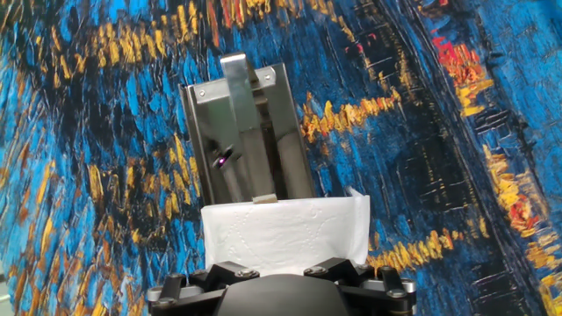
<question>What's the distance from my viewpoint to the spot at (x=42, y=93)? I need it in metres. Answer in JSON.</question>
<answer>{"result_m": 0.39}</answer>
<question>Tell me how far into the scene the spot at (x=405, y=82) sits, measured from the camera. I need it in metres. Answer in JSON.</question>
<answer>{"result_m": 0.38}</answer>
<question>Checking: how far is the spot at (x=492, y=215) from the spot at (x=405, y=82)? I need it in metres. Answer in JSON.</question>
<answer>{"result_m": 0.15}</answer>
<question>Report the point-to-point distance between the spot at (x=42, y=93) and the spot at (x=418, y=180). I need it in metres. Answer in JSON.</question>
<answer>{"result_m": 0.37}</answer>
